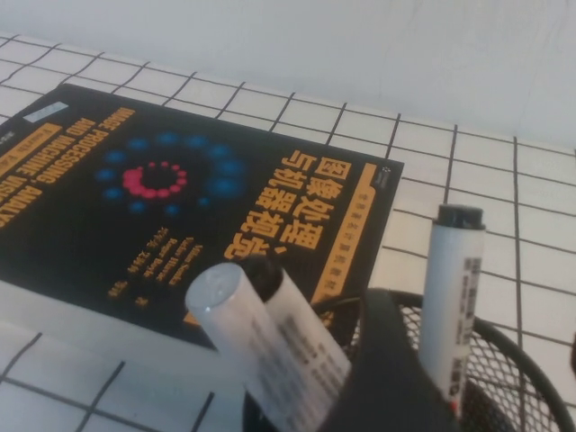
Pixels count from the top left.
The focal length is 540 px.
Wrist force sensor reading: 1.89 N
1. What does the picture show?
A black book with orange text lies on a white surface with a black grid, behind a dark mesh holder containing white markers.
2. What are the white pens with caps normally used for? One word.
Writing
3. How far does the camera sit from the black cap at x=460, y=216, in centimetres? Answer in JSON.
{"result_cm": 15.9}
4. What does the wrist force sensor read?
1.89 N
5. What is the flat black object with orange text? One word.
Book
